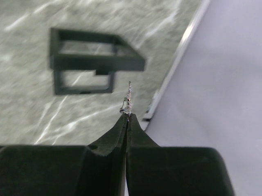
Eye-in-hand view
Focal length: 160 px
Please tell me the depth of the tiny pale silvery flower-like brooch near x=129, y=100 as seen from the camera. Estimated at 14.1 cm.
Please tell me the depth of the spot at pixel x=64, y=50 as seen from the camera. Estimated at 17.0 cm.
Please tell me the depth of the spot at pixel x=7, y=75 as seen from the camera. Estimated at 16.2 cm.
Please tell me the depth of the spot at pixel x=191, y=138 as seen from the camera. Estimated at 24.9 cm.
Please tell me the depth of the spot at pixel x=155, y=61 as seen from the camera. Estimated at 22.4 cm.
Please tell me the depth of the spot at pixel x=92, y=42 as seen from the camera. Estimated at 17.1 cm.
